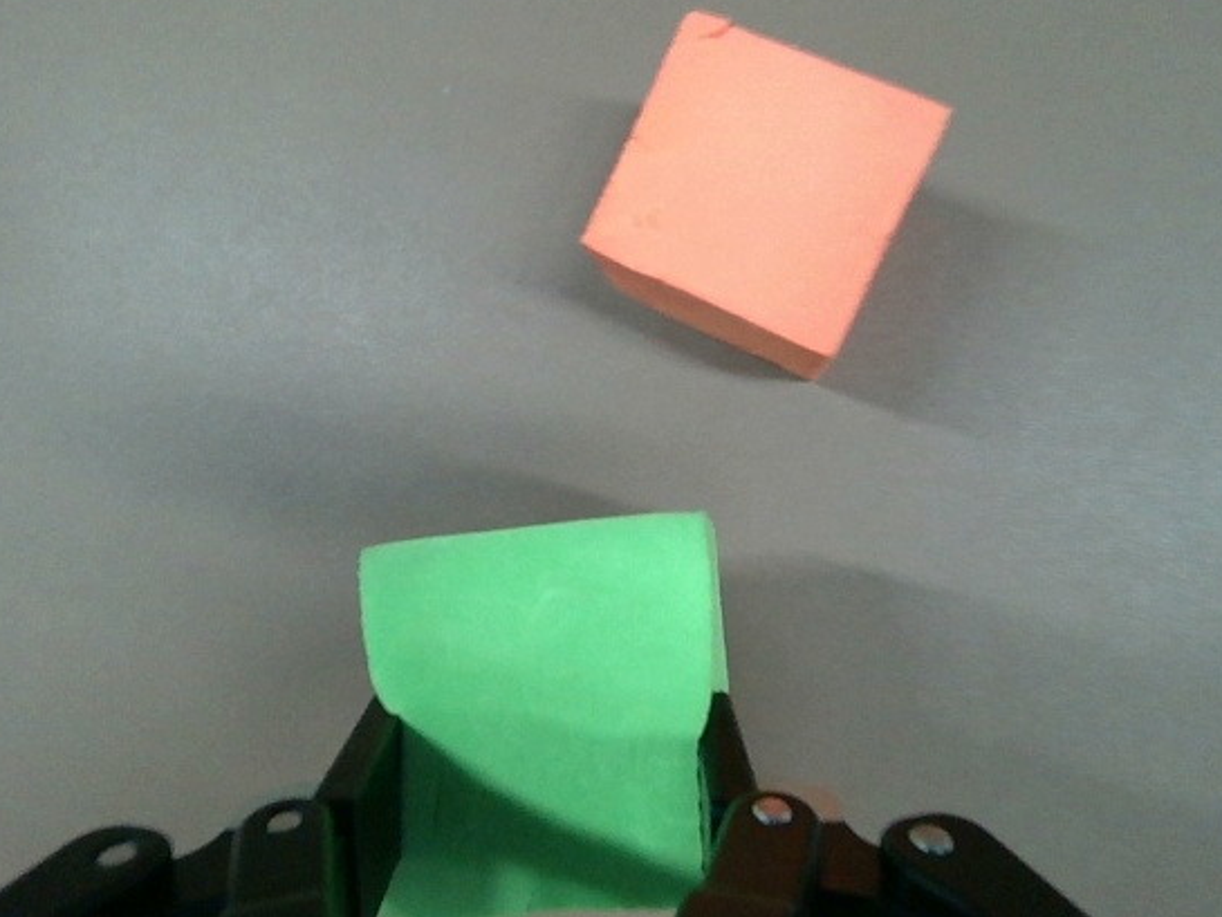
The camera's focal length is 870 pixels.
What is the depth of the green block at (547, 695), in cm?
13.2
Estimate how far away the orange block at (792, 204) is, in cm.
18.9
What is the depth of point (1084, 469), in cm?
22.8
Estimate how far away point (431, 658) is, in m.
0.140
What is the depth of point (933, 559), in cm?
23.4
